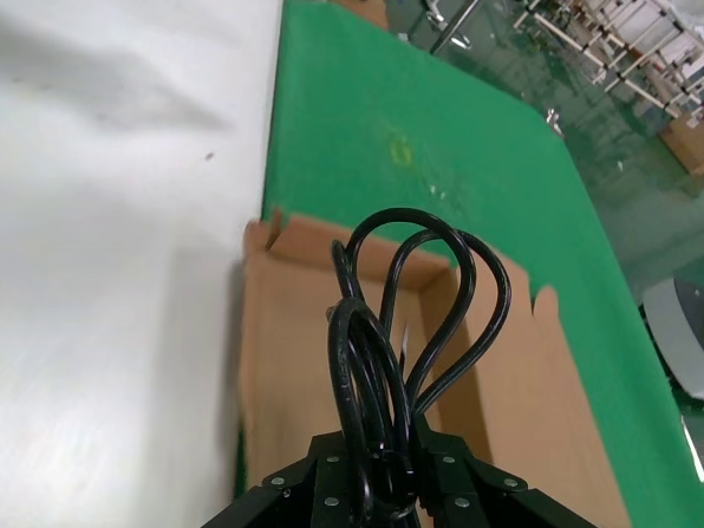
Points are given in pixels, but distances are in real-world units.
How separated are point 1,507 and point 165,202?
0.240 meters

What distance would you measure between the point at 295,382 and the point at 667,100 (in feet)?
18.607

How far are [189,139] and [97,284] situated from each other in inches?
7.01

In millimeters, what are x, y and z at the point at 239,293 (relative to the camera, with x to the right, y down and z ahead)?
(-95, 25, 388)

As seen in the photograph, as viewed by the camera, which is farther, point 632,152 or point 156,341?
point 632,152

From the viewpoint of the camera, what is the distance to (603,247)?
0.762 meters

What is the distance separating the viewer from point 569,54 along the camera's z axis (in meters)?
4.313

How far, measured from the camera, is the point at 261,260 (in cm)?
40.1

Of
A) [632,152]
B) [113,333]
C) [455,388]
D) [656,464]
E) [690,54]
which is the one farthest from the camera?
[690,54]

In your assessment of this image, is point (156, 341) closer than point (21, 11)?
Yes

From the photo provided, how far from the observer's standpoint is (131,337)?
32.9cm

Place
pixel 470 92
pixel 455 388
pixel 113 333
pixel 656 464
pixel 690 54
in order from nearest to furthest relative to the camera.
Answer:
1. pixel 113 333
2. pixel 455 388
3. pixel 656 464
4. pixel 470 92
5. pixel 690 54

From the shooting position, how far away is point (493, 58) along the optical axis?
11.080ft

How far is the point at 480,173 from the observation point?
687 mm

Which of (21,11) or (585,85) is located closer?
(21,11)

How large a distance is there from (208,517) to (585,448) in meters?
0.395

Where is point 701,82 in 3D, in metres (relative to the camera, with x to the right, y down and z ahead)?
(3.426, -1.788, 4.477)

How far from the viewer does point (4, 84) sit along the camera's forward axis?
0.385 meters

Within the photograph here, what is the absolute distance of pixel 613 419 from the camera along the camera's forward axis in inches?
21.56

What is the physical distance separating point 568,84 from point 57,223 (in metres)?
4.333

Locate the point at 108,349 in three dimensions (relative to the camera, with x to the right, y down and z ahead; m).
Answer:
(-0.168, 0.059, 0.318)

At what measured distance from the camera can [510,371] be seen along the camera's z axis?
458 mm

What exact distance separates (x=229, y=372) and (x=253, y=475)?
0.092 meters
